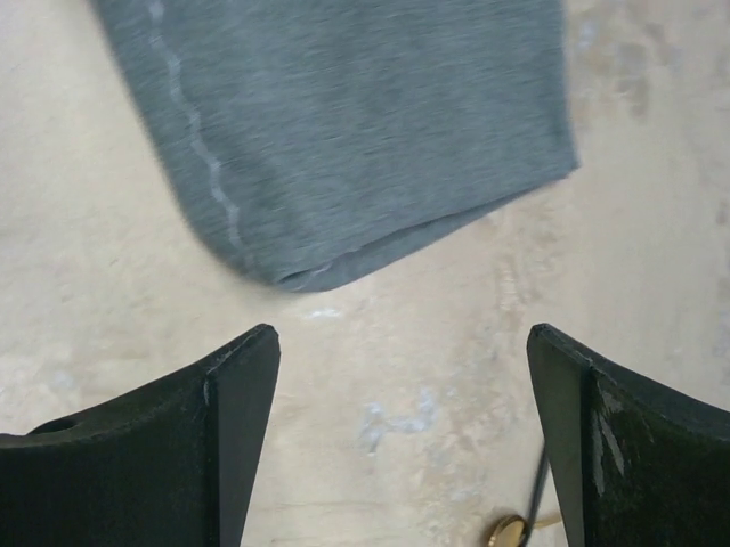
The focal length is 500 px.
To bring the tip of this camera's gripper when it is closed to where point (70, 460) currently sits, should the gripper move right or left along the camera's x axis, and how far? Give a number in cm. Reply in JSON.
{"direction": "left", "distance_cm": 4.6}

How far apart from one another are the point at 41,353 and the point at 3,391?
0.021m

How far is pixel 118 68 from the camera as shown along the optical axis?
22.9 cm

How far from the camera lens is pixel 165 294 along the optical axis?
252 mm

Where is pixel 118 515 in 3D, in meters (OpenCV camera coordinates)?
(-0.034, 0.033, 0.070)

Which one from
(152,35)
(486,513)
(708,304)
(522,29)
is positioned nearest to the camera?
(152,35)

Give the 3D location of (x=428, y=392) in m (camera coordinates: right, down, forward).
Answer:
(0.042, 0.079, 0.325)

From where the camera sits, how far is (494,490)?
14.33 inches

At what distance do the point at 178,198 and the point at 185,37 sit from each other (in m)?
0.074

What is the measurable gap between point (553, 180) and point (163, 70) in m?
0.240

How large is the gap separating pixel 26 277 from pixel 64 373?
47mm

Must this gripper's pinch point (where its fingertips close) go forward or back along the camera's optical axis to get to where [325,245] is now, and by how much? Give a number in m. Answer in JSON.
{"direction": "forward", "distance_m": 0.106}

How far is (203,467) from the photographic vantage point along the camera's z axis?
0.097 meters

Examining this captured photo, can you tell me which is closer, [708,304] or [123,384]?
[123,384]

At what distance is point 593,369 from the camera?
9.9cm

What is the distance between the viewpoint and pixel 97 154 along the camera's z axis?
231 millimetres

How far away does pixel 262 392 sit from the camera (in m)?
0.134

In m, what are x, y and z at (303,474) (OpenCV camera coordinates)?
(-0.036, 0.120, 0.297)

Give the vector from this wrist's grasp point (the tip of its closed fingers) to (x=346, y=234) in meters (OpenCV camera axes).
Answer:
(-0.021, -0.038, 0.111)

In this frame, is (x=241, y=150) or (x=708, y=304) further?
(x=708, y=304)

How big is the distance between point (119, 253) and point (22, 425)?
0.290 feet

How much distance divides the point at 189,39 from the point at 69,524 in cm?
22.8

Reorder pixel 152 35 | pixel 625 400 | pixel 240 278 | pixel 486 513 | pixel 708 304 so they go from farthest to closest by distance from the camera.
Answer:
pixel 708 304, pixel 486 513, pixel 240 278, pixel 152 35, pixel 625 400

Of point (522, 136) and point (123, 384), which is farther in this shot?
point (522, 136)

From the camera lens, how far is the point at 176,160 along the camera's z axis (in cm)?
24.4

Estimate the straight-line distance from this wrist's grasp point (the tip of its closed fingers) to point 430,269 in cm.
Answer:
16.7

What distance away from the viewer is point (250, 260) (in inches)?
9.98
